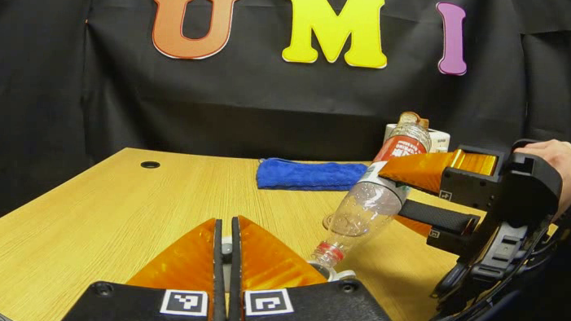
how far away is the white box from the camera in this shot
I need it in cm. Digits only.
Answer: 59.2
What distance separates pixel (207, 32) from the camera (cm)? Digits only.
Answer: 69.9
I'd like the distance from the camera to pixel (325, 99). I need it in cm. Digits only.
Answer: 75.6
